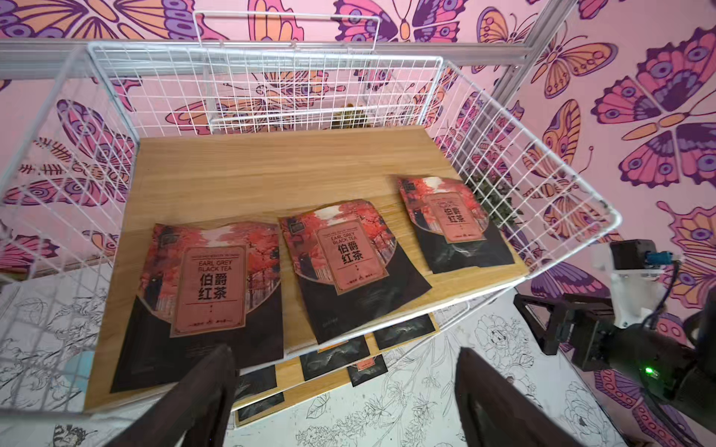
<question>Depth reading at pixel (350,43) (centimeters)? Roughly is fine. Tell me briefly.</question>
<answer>The camera sees pixel (350,43) at a depth of 44 cm.</answer>
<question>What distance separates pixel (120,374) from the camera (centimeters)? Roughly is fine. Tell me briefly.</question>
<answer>From where the picture was taken, pixel (120,374) is about 12 cm away.</answer>
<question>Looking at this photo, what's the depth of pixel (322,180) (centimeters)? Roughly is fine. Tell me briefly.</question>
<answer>Along the camera's viewing axis, pixel (322,180) is 23 cm out.</answer>
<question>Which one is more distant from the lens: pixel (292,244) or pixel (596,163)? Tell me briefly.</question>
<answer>In this photo, of pixel (292,244) and pixel (596,163), the more distant one is pixel (596,163).</answer>
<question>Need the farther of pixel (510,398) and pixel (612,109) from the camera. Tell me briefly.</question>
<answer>From the camera's viewpoint, the farther of pixel (510,398) and pixel (612,109) is pixel (612,109).</answer>
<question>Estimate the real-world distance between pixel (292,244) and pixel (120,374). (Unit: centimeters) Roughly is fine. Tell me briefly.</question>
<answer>The estimated distance from pixel (120,374) to pixel (292,244) is 11 cm.</answer>
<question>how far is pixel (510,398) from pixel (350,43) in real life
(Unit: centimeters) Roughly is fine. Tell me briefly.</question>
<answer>The segment joining pixel (350,43) and pixel (510,398) has a length of 51 cm.</answer>
